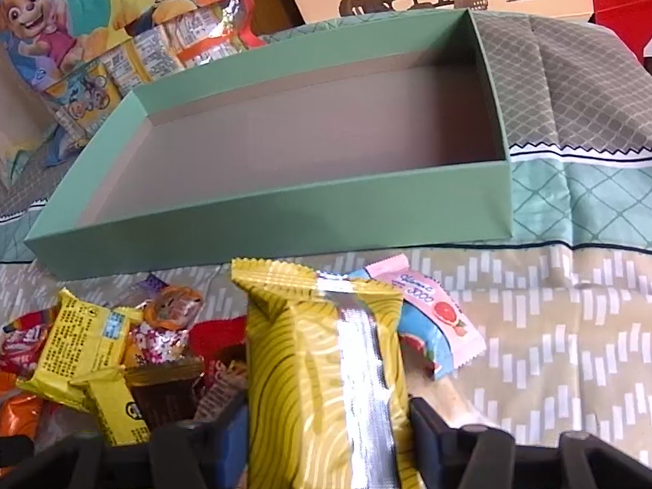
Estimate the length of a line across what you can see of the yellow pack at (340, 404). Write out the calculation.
True size ~ 4.3 cm
Edge pixels: (249, 410), (408, 401)
Size in pixels = sqrt((408 - 249)**2 + (410 - 401)**2) = 159 px
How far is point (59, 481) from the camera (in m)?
0.075
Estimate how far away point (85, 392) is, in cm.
24.1
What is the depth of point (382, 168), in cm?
33.4
